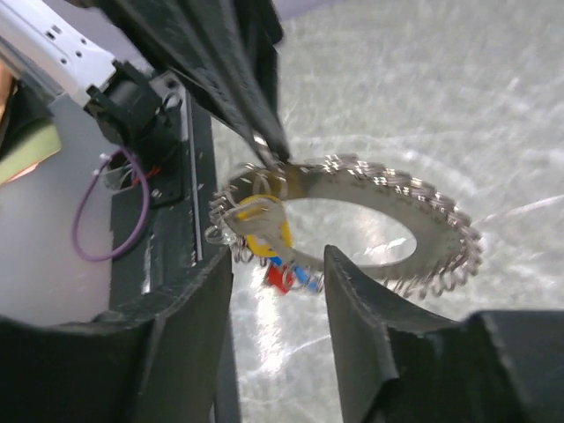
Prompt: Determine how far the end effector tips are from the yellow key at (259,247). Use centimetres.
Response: About 2.2 centimetres.

